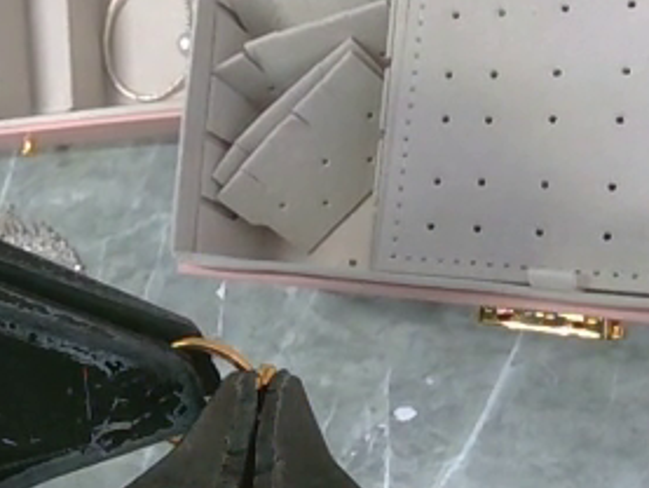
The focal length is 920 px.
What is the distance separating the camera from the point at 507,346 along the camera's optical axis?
311mm

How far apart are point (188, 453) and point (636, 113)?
0.515 feet

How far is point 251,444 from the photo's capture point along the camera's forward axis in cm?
11.0

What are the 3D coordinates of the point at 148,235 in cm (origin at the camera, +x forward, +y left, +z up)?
(39.4, 7.6, 0.3)

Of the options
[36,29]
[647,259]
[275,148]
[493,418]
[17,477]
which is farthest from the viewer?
[36,29]

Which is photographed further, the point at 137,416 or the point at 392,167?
the point at 392,167

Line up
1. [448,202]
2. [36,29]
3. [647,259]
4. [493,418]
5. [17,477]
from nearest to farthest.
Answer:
[17,477]
[647,259]
[448,202]
[493,418]
[36,29]

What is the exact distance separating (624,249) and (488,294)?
34mm

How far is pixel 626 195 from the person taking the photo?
21.9cm

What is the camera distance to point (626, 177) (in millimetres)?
220

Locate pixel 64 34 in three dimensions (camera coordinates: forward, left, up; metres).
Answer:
(0.394, 0.112, 0.090)

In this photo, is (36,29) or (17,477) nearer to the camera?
(17,477)

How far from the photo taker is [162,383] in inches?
5.61

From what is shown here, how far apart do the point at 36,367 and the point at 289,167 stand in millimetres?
157

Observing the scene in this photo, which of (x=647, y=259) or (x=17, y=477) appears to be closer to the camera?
(x=17, y=477)

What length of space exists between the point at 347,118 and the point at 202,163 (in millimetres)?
46

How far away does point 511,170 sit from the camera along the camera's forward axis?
0.234 m

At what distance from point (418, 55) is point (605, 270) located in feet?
0.253

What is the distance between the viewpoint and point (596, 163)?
224 mm

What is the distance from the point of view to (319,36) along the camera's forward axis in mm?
272

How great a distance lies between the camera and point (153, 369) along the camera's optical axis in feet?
0.463

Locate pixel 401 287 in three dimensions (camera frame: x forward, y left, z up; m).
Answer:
(0.246, -0.020, -0.012)

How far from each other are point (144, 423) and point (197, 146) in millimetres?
148
